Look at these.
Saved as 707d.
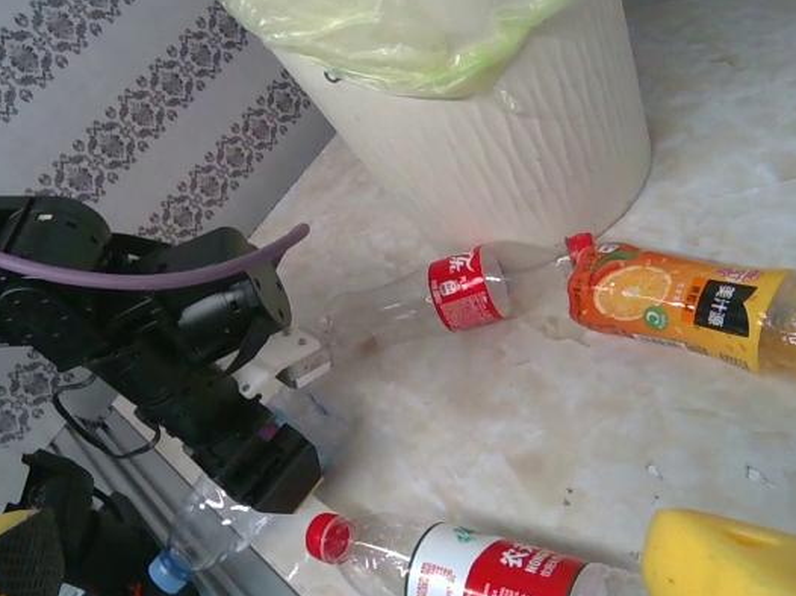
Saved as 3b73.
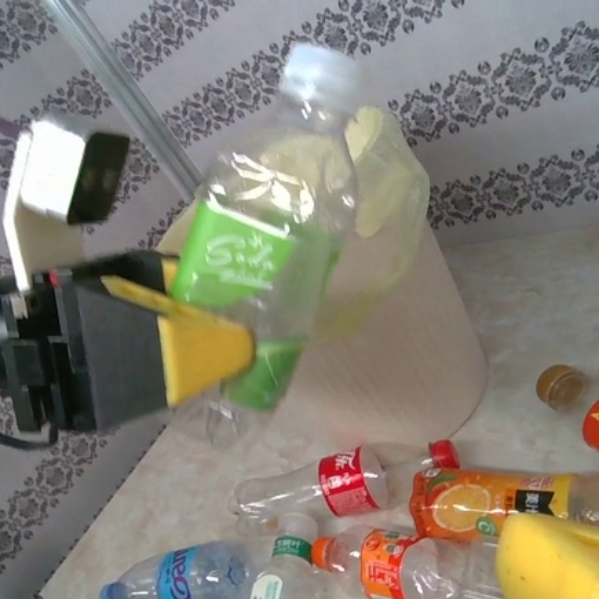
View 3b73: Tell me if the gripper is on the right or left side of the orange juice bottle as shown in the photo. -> Left
